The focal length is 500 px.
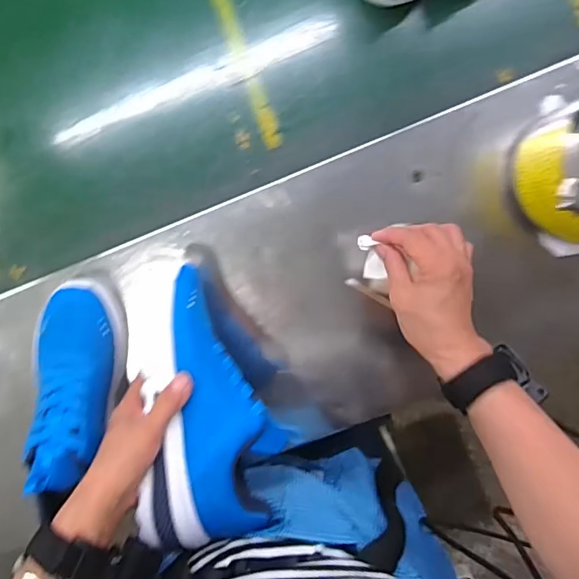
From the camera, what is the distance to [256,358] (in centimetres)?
59.2

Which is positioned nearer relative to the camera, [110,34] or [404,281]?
[404,281]

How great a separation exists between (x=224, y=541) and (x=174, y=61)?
494mm

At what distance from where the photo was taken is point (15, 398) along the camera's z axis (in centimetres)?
51.7

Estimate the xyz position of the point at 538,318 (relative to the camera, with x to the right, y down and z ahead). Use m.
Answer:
(0.251, 0.027, 0.548)

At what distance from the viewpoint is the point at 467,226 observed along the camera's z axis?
0.533m

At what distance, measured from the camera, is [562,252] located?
52.7cm

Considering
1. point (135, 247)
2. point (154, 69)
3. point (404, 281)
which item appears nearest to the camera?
point (404, 281)

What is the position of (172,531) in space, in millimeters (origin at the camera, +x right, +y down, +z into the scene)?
(-94, 187, 390)

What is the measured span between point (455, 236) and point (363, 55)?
0.794 feet

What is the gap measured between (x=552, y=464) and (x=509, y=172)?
11.32 inches

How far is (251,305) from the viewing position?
0.520m

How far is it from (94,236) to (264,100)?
0.774ft

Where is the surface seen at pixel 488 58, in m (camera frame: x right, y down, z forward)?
(0.200, -0.239, 0.526)

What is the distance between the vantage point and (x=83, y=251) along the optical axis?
52.9 centimetres

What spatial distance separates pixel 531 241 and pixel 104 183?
45.0 centimetres

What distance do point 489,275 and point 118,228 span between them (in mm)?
395

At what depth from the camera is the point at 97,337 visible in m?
0.459

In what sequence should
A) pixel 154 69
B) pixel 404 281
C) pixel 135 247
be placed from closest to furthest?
1. pixel 404 281
2. pixel 135 247
3. pixel 154 69

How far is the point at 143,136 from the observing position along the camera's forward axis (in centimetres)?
52.0

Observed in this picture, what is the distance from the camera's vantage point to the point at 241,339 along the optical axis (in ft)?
1.898

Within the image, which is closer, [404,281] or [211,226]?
[404,281]
